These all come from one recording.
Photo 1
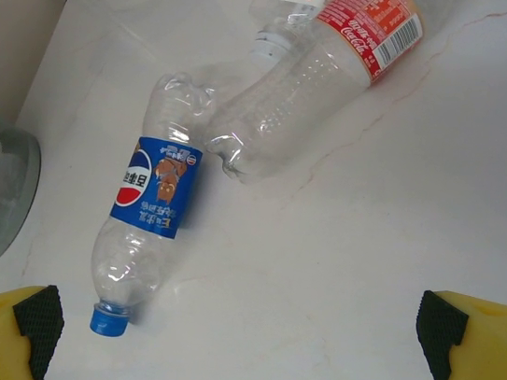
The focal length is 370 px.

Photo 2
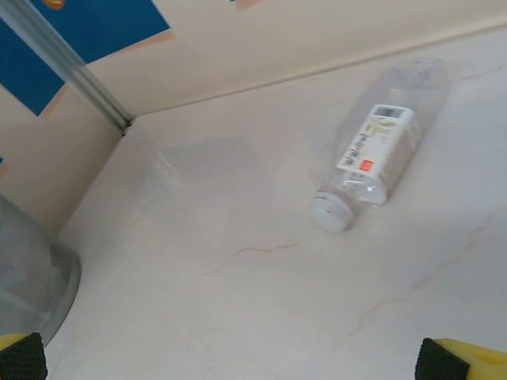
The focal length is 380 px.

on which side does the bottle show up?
right
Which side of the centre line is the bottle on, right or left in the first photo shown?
left
